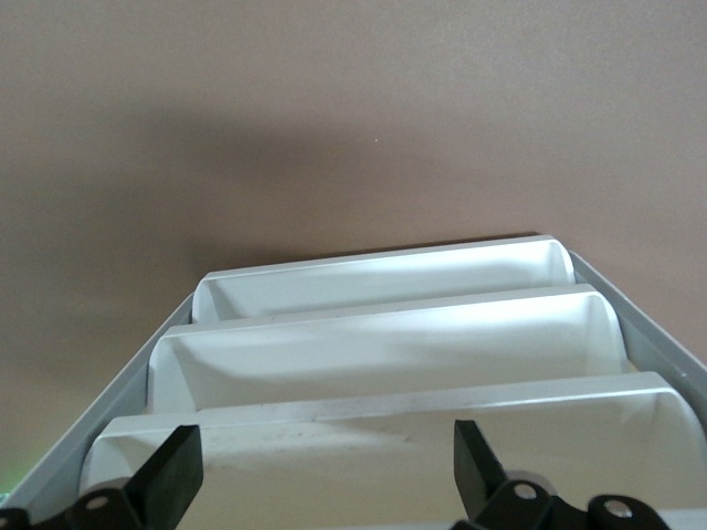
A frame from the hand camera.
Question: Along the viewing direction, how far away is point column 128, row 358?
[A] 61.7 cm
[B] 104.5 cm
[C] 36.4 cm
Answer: C

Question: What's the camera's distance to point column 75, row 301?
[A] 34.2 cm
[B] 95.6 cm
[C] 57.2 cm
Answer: A

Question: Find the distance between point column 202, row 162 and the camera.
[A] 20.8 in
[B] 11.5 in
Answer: B

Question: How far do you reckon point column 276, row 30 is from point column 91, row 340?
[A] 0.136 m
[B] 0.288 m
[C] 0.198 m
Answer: B

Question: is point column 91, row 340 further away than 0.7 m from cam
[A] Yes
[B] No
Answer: B

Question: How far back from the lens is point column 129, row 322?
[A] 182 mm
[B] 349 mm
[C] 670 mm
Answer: B

